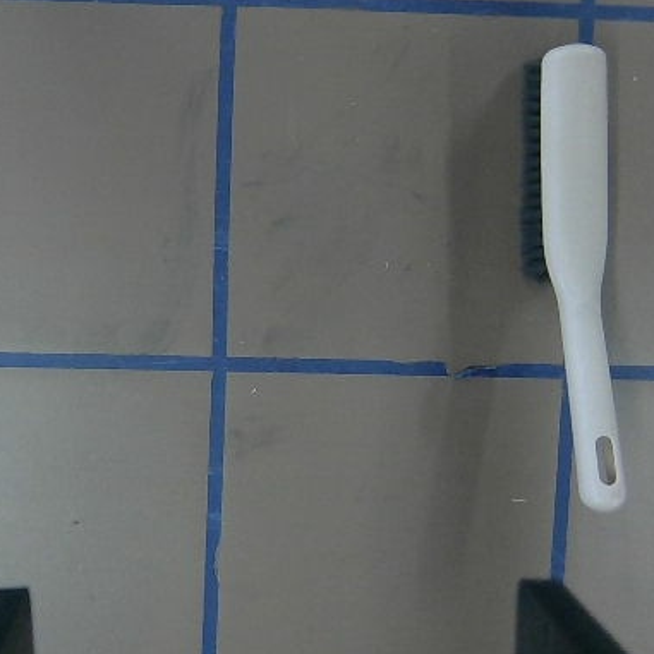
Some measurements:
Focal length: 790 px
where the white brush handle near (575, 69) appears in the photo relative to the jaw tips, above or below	above
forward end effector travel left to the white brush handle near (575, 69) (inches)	13.6
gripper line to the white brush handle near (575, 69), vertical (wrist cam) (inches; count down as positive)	-7.0
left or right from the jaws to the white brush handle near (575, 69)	right
